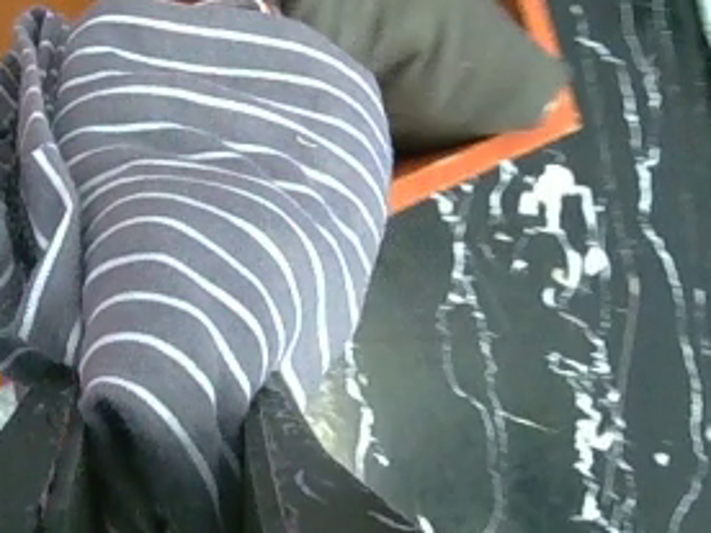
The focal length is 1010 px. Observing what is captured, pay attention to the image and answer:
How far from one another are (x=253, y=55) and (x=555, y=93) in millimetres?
124

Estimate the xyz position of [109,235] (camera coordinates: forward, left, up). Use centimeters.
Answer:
(12.6, 3.2, 0.4)

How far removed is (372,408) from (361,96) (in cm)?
15.2

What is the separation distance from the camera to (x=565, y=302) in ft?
1.12

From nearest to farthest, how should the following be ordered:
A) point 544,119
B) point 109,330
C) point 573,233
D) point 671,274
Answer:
point 109,330 → point 544,119 → point 573,233 → point 671,274

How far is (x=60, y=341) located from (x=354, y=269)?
4.4cm

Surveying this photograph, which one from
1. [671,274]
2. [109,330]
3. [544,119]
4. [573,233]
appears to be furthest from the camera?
[671,274]

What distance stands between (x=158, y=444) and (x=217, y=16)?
7.4 centimetres

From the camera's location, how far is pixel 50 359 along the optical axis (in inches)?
5.11

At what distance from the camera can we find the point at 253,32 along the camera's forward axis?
0.16 meters

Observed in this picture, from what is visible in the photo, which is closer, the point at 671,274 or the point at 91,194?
the point at 91,194

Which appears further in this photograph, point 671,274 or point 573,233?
point 671,274

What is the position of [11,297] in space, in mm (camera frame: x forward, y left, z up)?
(129, 46, -4)

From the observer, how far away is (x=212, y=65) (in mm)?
154

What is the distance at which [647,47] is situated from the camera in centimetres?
36.7

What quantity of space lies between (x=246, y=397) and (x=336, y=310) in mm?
25

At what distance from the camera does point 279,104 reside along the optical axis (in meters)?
0.15

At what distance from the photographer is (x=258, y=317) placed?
127 millimetres

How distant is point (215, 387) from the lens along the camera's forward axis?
11.9cm

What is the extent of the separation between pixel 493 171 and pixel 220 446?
0.22m

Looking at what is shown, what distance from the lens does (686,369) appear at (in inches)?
14.68

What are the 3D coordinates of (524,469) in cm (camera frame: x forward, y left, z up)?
(32.8, -5.1, -6.4)
